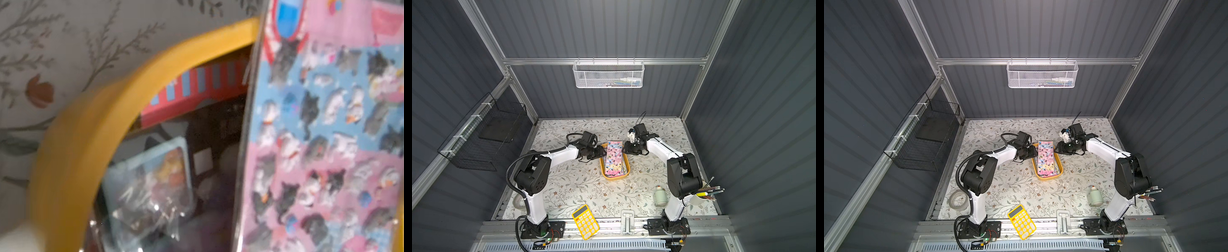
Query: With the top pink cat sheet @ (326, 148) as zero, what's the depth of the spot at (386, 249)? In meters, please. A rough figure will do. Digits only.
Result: 0.04
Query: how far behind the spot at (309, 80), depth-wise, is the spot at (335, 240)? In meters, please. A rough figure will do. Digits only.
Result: 0.03
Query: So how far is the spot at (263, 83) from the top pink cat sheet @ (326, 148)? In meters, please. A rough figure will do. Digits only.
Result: 0.04
